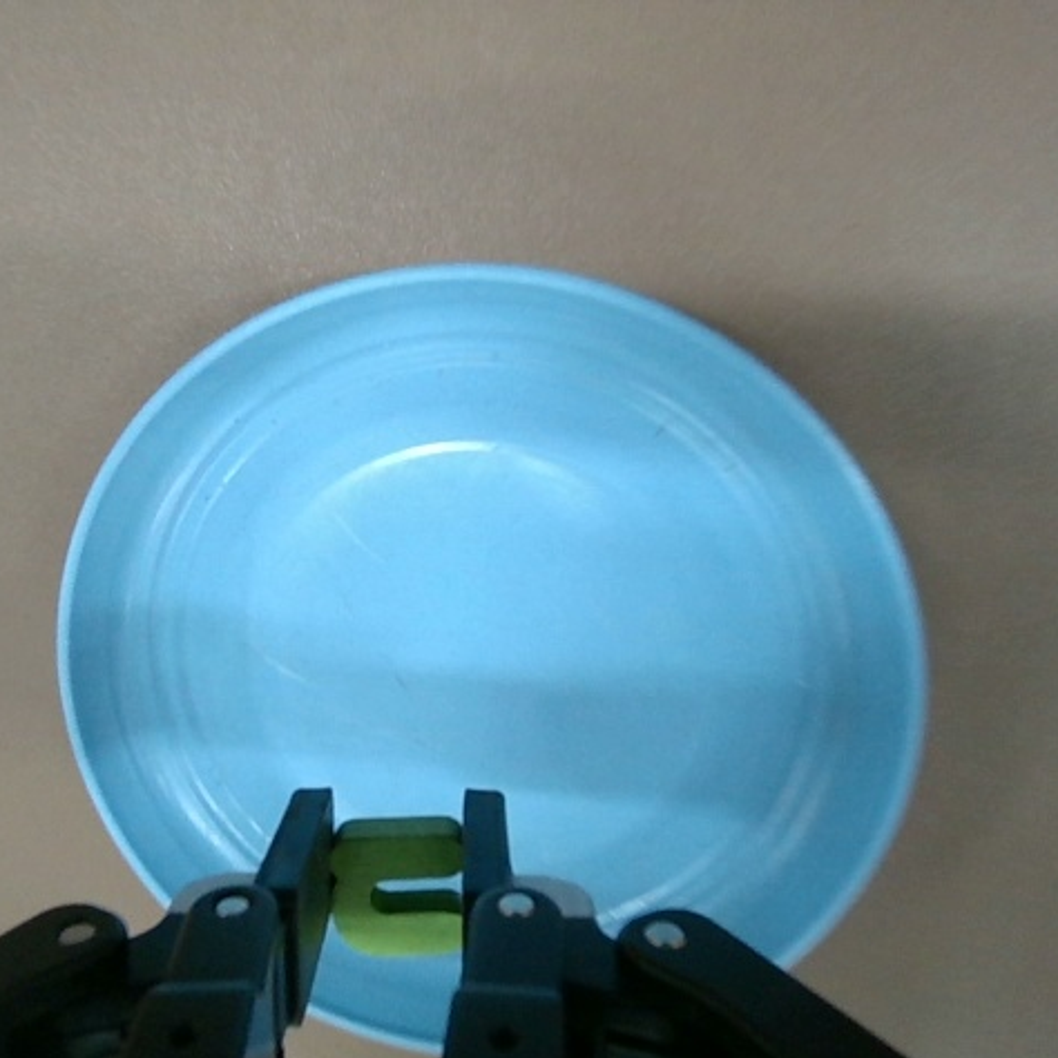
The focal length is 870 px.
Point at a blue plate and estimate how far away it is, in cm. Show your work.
Position in the image: (458, 525)
Opposite edges: (70, 557), (920, 642)
Size in pixels = √((920 - 70)² + (642 - 557)²) = 854 px
Physical size ≈ 18.8 cm
Depth = focal length · physical size / size in pixels = 870 · 18.8 / 854 = 19.2 cm
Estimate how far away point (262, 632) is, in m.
0.224
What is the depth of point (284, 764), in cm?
23.3
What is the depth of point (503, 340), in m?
0.191
